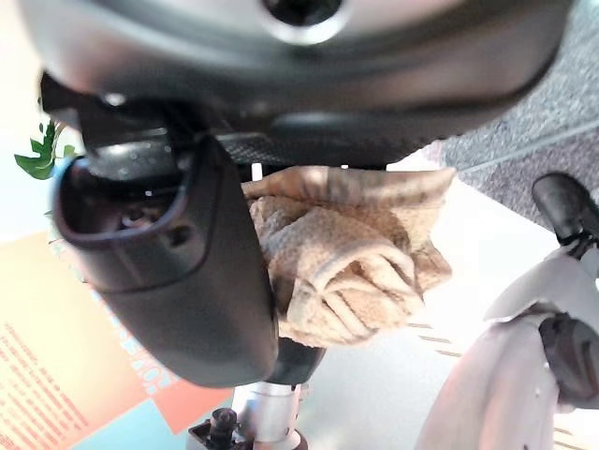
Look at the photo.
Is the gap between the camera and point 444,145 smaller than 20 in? no
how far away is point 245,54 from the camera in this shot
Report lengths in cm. 4.2
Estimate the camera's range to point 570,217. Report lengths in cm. 45.6
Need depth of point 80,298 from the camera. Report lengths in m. 1.050
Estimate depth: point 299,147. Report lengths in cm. 6.9
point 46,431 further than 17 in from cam yes
